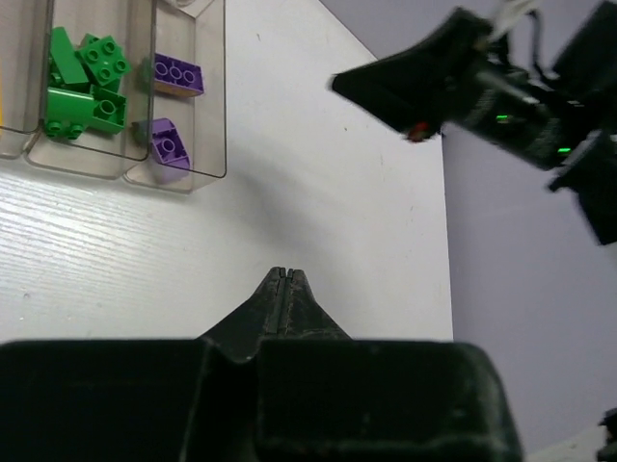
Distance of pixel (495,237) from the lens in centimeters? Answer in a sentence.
It's about 86.8 cm away.
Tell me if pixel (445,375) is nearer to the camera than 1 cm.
nope
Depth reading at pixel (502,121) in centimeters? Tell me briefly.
Around 29.8 cm.
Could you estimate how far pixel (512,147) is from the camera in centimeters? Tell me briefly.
31.0 cm from the camera.
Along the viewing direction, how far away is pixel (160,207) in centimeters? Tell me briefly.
Close to 38.6 cm.
